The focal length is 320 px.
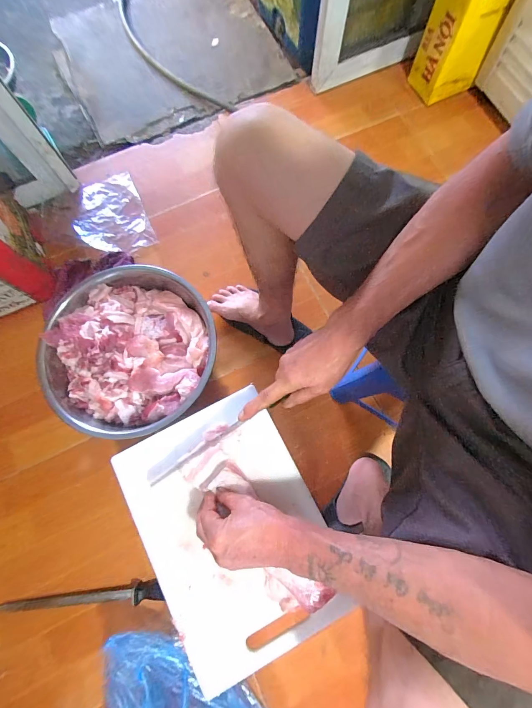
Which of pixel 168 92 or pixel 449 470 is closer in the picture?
pixel 449 470

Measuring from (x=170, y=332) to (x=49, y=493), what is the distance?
453 mm

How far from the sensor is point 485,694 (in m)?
0.265

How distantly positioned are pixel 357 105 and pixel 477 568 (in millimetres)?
1128

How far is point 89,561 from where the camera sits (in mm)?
677

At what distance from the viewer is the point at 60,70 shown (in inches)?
39.89

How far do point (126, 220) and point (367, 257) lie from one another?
2.392 feet

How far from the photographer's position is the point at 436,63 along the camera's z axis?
33.98 inches

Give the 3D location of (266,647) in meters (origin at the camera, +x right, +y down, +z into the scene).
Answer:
(0.001, 0.401, 0.434)

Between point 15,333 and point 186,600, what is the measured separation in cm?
72.2

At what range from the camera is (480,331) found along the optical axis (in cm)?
30.6

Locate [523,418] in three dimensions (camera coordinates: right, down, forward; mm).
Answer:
(220, 55, 272)

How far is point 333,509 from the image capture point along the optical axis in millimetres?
659

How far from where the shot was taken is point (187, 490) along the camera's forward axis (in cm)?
47.1

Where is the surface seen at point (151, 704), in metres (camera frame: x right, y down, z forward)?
(-0.192, 0.591, 0.537)

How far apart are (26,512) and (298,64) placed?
4.652 feet

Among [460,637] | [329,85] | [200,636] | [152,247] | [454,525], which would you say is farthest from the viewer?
[329,85]

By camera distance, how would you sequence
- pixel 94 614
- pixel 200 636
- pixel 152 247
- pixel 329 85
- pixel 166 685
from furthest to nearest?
1. pixel 329 85
2. pixel 152 247
3. pixel 94 614
4. pixel 166 685
5. pixel 200 636

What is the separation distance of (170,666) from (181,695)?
48 millimetres

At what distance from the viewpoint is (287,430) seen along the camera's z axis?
2.431 ft

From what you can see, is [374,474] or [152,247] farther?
[152,247]

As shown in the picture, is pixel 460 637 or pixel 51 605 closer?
pixel 460 637

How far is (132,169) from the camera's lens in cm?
91.4
